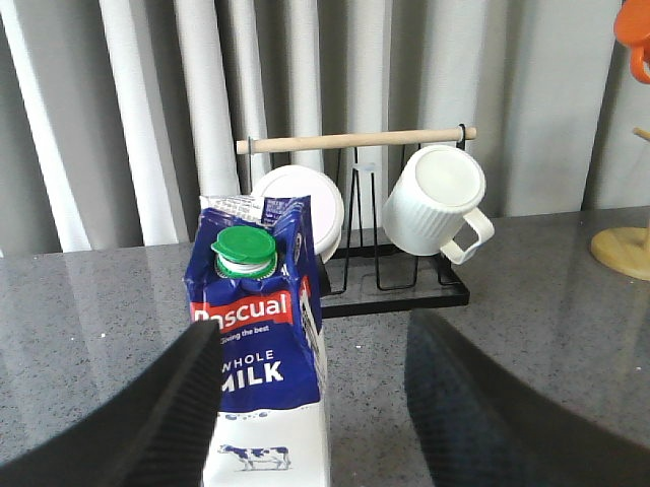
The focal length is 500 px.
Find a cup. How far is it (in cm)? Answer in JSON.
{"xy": [439, 192], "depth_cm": 44.9}
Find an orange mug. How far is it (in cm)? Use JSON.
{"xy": [633, 19], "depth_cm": 48.4}
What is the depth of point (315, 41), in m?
0.58
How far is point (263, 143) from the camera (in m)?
0.49
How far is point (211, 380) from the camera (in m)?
0.10
